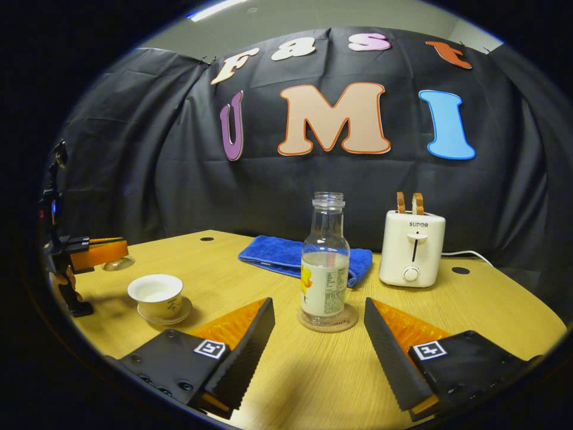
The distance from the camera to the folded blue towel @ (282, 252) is 50.0 cm.
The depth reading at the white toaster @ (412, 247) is 29.0 cm.
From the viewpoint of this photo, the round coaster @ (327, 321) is 22.2 cm away.
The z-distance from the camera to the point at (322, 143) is 58.4 cm.
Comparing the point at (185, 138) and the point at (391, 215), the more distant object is the point at (185, 138).
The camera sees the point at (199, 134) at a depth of 85.2 cm.
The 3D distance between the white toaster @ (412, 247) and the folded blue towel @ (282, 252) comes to 32.2 cm.
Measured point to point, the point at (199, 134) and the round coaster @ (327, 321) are 104.5 cm apart.
